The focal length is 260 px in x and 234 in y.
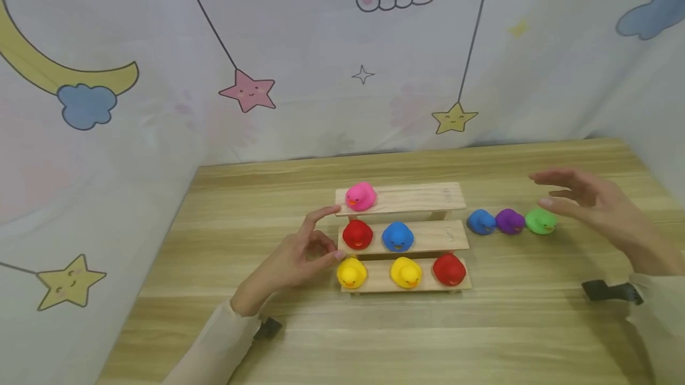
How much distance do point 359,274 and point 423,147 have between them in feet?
1.270

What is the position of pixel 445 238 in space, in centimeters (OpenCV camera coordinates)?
(15.3, 8.0, 40.6)

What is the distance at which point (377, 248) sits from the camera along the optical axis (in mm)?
410

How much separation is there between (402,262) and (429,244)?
5.3 cm

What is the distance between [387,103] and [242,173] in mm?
384

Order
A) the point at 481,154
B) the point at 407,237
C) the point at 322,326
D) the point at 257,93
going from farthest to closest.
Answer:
1. the point at 481,154
2. the point at 257,93
3. the point at 322,326
4. the point at 407,237

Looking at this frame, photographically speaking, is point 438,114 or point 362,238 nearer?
point 362,238

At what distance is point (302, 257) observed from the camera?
0.393 meters

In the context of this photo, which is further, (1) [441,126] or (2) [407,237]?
(1) [441,126]

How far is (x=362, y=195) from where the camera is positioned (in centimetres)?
38.9

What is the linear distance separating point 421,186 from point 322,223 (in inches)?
8.69

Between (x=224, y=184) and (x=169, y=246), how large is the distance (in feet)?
0.597

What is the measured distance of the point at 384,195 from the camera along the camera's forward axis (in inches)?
16.68

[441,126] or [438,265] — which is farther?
[441,126]

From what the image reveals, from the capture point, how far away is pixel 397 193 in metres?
0.423

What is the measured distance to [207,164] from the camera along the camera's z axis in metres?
0.645

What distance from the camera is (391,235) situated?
0.384 metres

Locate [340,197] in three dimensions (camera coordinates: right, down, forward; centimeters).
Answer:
(-1.1, 0.9, 42.6)

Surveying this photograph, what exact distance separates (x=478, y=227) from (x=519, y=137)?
0.278 m

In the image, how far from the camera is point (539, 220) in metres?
0.455

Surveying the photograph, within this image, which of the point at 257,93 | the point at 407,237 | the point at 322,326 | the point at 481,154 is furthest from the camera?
the point at 481,154

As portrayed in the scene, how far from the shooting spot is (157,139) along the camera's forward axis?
558 mm

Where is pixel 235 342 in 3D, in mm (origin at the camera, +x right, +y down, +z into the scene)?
(-145, 217, 342)
